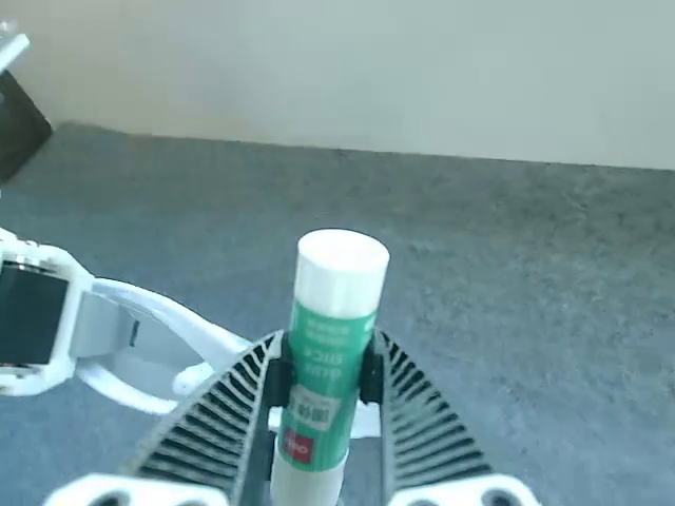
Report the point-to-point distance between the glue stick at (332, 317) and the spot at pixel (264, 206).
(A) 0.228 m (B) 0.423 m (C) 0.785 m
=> (B)
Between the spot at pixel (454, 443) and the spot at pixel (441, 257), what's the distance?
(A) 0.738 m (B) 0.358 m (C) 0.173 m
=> (B)
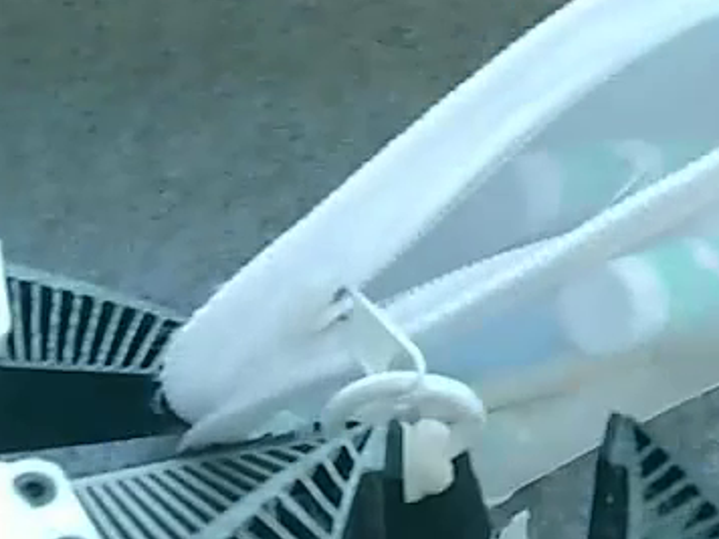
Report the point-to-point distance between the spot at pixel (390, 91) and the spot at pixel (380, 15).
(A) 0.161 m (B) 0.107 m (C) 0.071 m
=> (C)
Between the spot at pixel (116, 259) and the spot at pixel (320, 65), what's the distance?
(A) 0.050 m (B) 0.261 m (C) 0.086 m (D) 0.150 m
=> (D)
